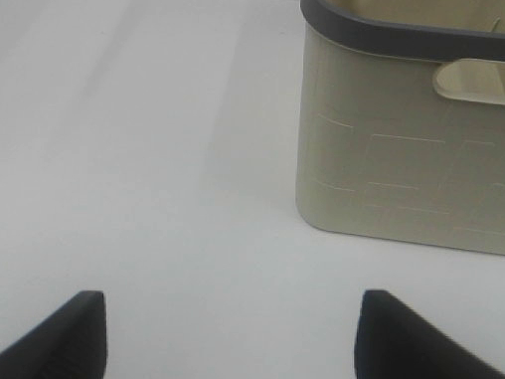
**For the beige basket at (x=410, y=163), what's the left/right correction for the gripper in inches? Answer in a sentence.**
To line the gripper up with the beige basket, it needs to move 5.0 inches right.

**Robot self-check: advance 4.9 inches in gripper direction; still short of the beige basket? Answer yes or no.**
Yes

